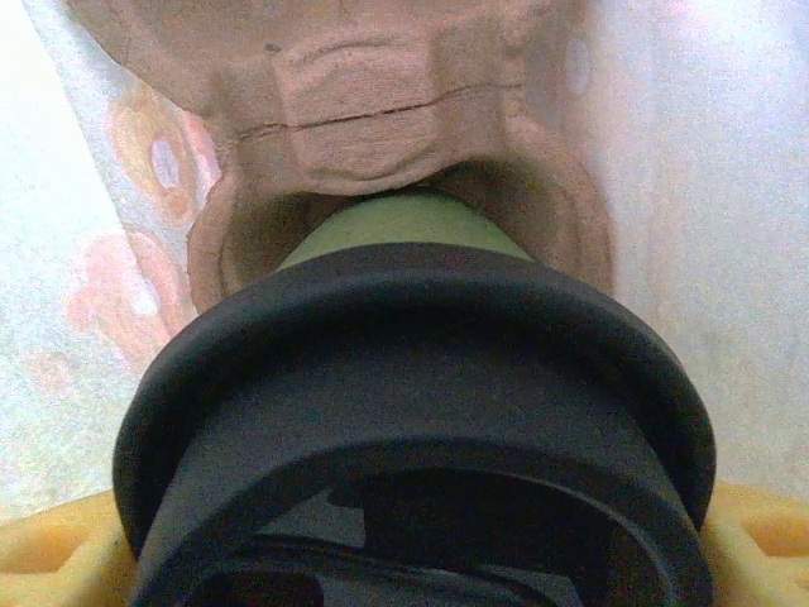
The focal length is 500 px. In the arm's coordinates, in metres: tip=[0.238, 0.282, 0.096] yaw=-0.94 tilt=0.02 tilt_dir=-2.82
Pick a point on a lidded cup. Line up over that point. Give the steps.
Lidded cup: at (417, 380)
Going straight down, the gripper lands at: (411, 296)
Error right in the picture ≈ 0.000 m
Error up in the picture ≈ 0.043 m, ignoring height (the point only appears below the landing spot because of the viewpoint)
Picture right, in the arm's axes = (cos(yaw), sin(yaw)) = (cos(-0.94), sin(-0.94)) = (0.590, -0.808)
Picture up, in the arm's axes = (-sin(yaw), cos(yaw)) = (0.808, 0.590)
Move = error right * picture right + error up * picture up = 0.000 * (0.590, -0.808) + 0.043 * (0.808, 0.590) = (0.035, 0.025) m
Goal = tip + move = (0.238, 0.282) + (0.035, 0.025) = (0.273, 0.307) m
Distance to move = sqrt(0.035^2 + 0.025^2) = 0.043 m
Lined up to begin with (within 0.02 m)? 0.043 >= 0.02, so no
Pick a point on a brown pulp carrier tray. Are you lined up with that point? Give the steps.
Brown pulp carrier tray: at (367, 108)
Going straight down, the gripper lands at: (411, 296)
Error right in the picture ≈ -0.011 m
Error up in the picture ≈ 0.063 m
Picture right, in the arm's axes = (cos(yaw), sin(yaw)) = (cos(-0.94), sin(-0.94)) = (0.590, -0.808)
Picture up, in the arm's axes = (-sin(yaw), cos(yaw)) = (0.808, 0.590)
Move = error right * picture right + error up * picture up = -0.011 * (0.590, -0.808) + 0.063 * (0.808, 0.590) = (0.044, 0.046) m
Goal = tip + move = (0.238, 0.282) + (0.044, 0.046) = (0.282, 0.328) m
Distance to move = sqrt(0.044^2 + 0.046^2) = 0.064 m
Lined up (within 0.02 m)? 0.064 >= 0.02, so no
